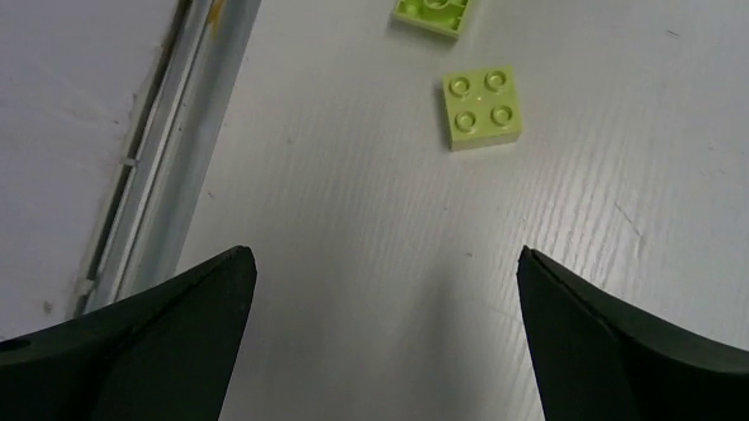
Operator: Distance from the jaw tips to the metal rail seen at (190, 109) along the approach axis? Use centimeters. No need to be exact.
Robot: 12cm.
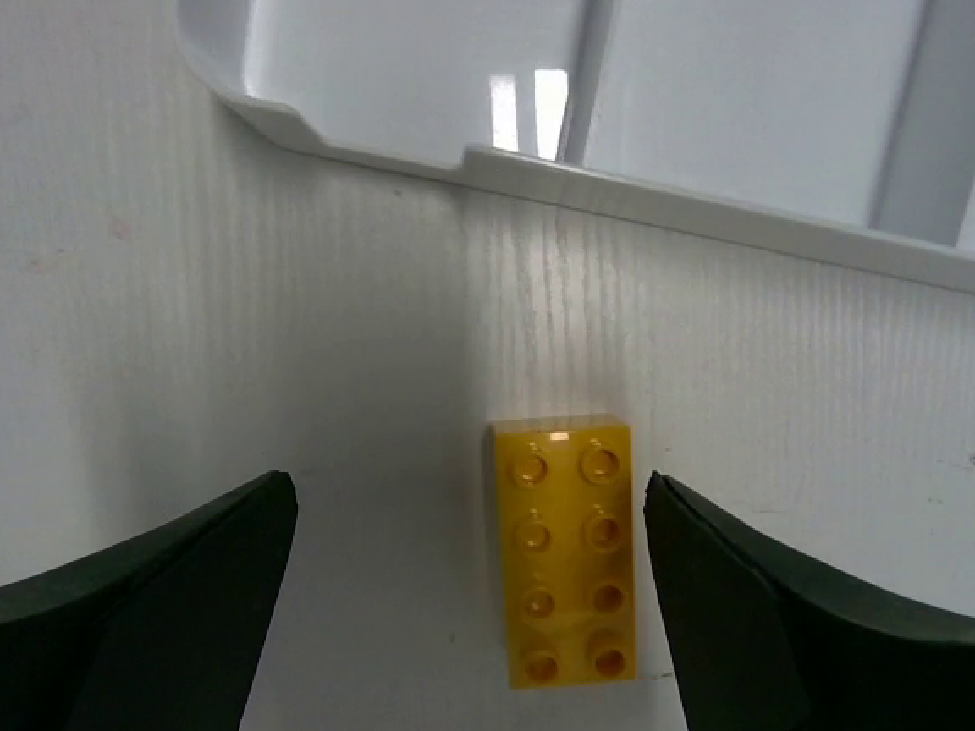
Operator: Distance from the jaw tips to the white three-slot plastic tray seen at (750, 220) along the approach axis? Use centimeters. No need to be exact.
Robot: 4cm.
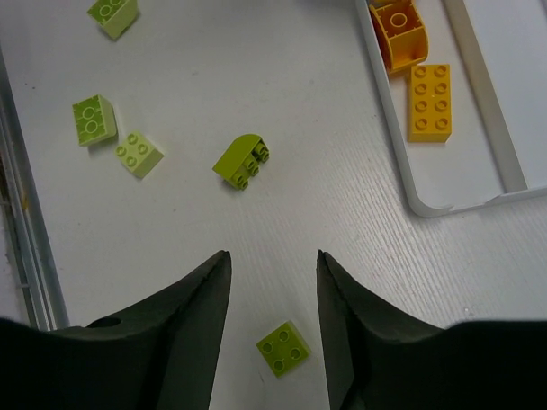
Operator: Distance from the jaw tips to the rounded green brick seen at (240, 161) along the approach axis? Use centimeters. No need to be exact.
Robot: 15cm.
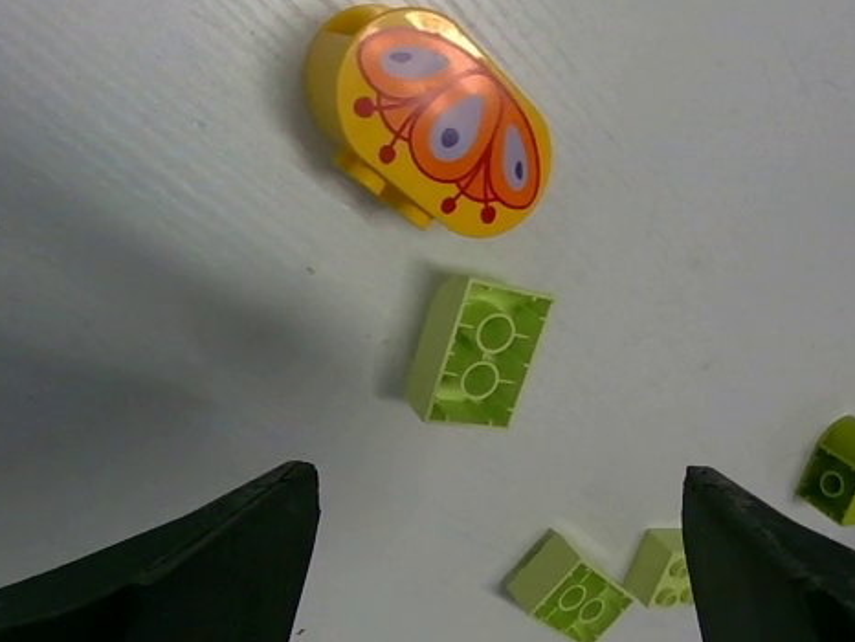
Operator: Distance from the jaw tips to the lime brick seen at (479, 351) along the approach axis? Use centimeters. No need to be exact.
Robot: 7cm.
